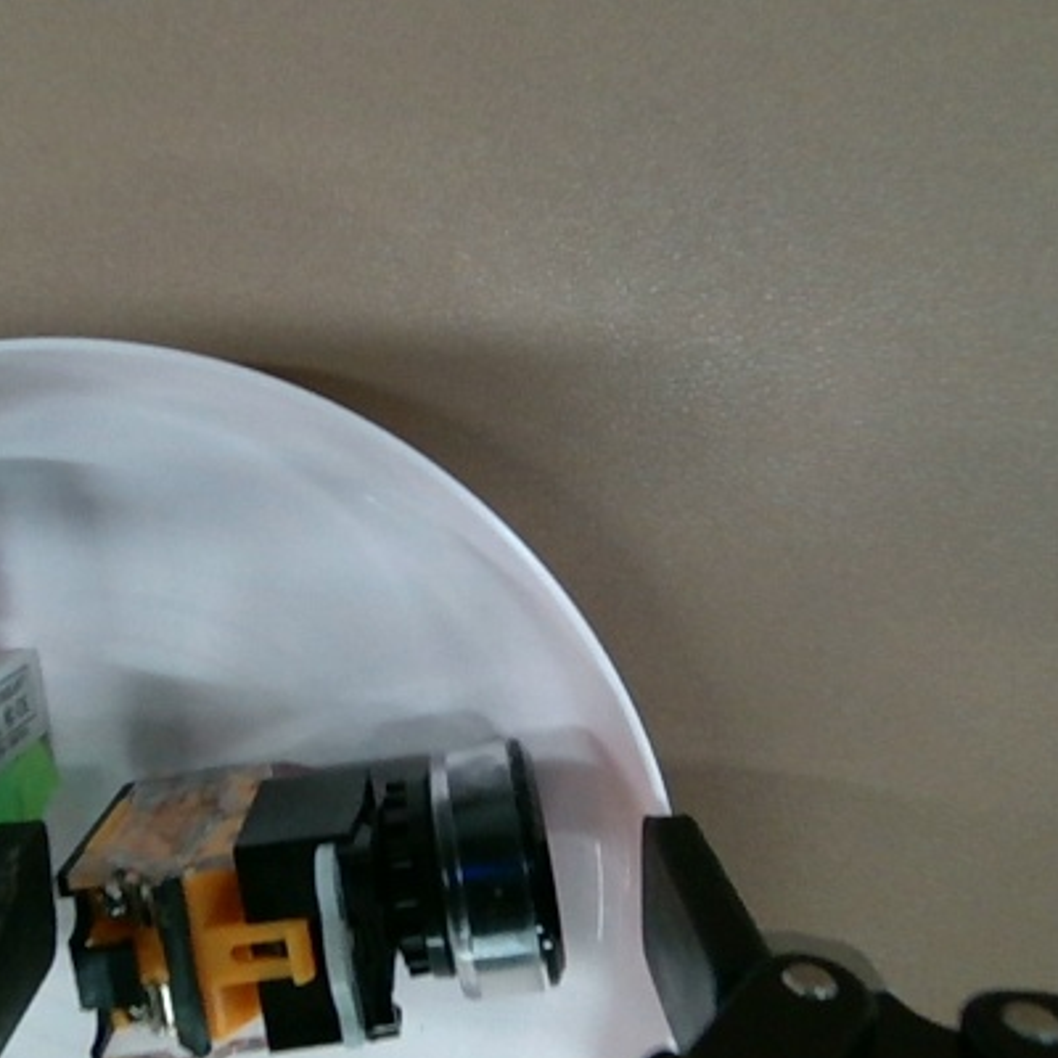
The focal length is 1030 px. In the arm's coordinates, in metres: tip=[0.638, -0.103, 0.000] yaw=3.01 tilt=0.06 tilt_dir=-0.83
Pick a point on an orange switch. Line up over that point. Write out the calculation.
Orange switch: pixel (313, 903)
Going straight down, the gripper lands at: (346, 839)
Gap right in the picture ≈ -0.002 m
Gap up in the picture ≈ 0.003 m
Picture right, in the arm's axes = (cos(yaw), sin(yaw)) = (cos(3.01), sin(3.01)) = (-0.991, 0.131)
Picture up, in the arm's axes = (-sin(yaw), cos(yaw)) = (-0.131, -0.991)
Move = gap right × picture right + gap up × picture up = -0.002 × (-0.991, 0.131) + 0.003 × (-0.131, -0.991) = (0.002, -0.003) m
Goal = tip + move = (0.638, -0.103) + (0.002, -0.003) = (0.640, -0.106) m
Length of the move = √(0.002² + (-0.003)²) = 0.004 m
Lined up before the move (within 0.02 m)? 0.004 < 0.02, so yes
